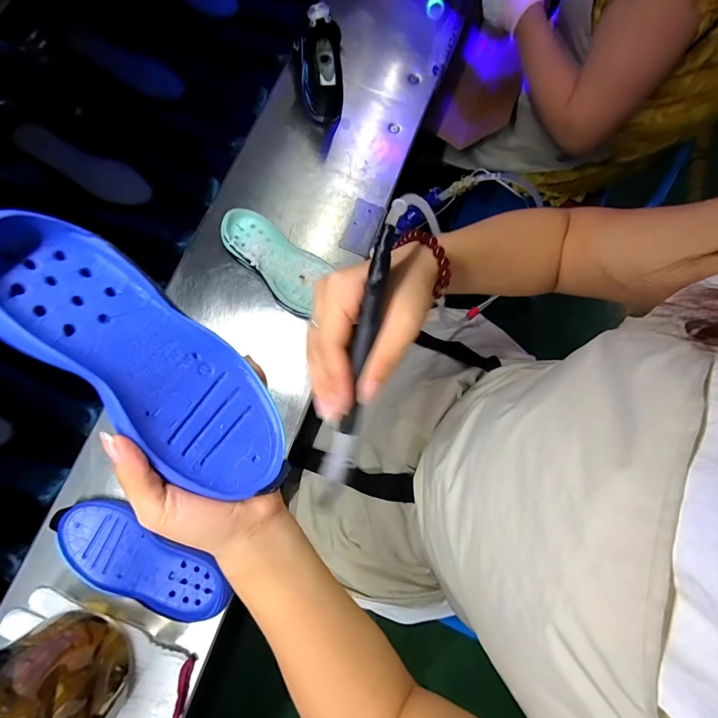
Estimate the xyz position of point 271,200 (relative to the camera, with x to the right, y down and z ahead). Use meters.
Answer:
(-0.129, -0.234, 0.565)

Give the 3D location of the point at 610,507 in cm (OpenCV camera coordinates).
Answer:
(10.7, 6.3, 16.3)

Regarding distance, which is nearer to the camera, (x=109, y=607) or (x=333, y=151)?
(x=109, y=607)

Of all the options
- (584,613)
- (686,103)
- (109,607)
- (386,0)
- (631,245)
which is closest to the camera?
(584,613)

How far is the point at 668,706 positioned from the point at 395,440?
0.927 feet

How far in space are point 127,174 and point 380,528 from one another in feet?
2.014

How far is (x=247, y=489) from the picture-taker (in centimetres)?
24.2

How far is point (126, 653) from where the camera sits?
424mm

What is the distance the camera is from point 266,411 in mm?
267

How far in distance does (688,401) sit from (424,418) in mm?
256

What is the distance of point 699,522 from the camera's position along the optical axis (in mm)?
137

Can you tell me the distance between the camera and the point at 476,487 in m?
0.259

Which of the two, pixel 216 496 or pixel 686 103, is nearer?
pixel 216 496

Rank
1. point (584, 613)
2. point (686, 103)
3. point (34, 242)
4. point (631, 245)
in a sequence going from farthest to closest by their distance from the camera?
point (686, 103)
point (631, 245)
point (34, 242)
point (584, 613)

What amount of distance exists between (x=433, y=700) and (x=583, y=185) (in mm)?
871

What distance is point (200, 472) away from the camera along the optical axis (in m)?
0.234

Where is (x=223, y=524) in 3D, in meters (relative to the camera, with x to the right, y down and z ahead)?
(-0.082, 0.100, 0.234)

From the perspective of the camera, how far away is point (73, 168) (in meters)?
0.557

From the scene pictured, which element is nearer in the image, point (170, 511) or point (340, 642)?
point (170, 511)

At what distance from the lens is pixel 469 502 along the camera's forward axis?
26.4 centimetres

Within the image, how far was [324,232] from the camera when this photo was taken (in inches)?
22.16

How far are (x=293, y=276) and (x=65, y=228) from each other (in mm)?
326

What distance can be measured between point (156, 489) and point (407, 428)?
24.7 cm
